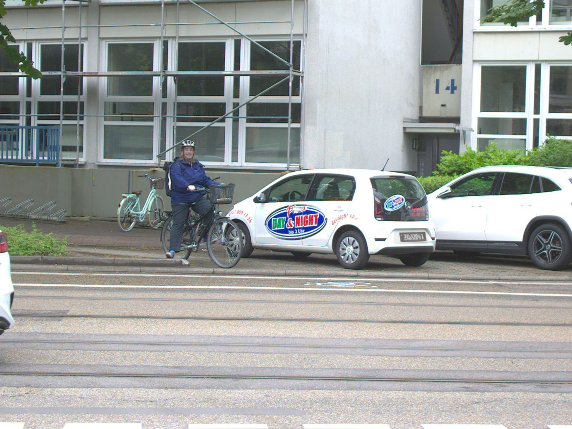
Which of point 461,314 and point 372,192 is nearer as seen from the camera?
point 461,314

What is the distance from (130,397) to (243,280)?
26.0ft

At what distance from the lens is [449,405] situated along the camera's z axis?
26.4 ft

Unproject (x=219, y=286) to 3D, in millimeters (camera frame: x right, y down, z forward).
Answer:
(-811, 878, 14993)

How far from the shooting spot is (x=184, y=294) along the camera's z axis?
13.9m

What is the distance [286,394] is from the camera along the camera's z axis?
26.8ft

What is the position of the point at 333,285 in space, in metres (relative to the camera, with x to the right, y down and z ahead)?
(0.60, 0.89, 15.61)

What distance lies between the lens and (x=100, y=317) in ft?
38.8

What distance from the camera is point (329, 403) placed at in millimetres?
7926

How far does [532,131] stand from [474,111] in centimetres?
456

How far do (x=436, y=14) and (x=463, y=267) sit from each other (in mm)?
18505

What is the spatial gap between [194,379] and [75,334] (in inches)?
84.6

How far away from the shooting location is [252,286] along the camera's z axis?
15027 mm

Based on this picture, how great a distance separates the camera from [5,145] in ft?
91.8

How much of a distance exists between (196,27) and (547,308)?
52.5 ft

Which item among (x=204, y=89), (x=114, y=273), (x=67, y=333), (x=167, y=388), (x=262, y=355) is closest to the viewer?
(x=167, y=388)

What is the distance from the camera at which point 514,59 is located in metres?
32.0

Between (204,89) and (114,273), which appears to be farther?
(204,89)

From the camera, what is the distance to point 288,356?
9743 mm

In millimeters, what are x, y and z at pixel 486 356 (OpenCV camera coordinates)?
(1628, 1150, 10010)

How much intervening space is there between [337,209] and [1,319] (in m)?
10.5

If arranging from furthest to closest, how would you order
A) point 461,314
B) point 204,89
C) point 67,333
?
point 204,89 → point 461,314 → point 67,333

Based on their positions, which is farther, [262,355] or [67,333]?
[67,333]
